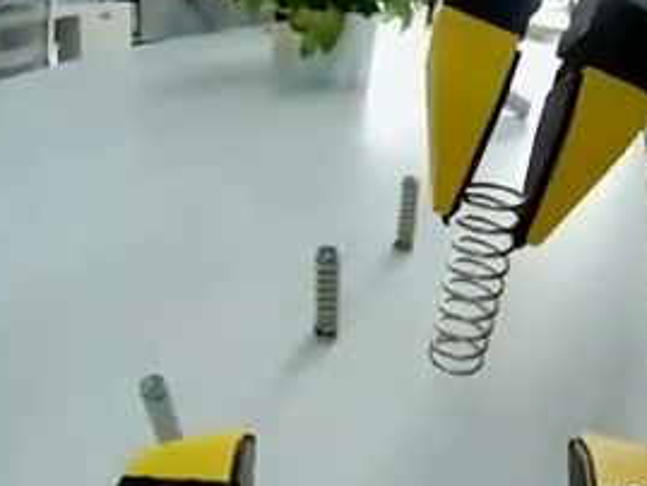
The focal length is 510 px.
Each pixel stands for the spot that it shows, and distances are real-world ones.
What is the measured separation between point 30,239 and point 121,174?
0.14 m

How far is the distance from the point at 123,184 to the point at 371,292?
0.28 meters

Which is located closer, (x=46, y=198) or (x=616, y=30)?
(x=616, y=30)

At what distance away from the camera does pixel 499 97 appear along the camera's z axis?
0.11 m

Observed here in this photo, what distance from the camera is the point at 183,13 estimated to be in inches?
52.25

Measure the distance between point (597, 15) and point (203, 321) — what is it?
26.4 cm

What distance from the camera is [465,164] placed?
11.1cm

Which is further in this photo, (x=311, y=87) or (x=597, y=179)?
(x=311, y=87)

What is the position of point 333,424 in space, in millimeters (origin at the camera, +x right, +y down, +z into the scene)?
(2, 88, 237)

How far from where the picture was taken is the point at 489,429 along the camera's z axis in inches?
9.08

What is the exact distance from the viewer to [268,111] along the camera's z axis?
68.6 cm

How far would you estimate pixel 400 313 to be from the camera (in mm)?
313

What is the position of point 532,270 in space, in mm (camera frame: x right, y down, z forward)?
(154, 22, 355)

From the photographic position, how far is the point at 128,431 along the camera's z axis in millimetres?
226

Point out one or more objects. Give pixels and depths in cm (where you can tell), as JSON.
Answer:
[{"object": "spring", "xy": [475, 280]}, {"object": "bare pin", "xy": [159, 405], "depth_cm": 18.2}]

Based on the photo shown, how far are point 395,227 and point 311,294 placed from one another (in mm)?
113

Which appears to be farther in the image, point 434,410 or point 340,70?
point 340,70

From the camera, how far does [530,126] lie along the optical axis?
2.231 ft
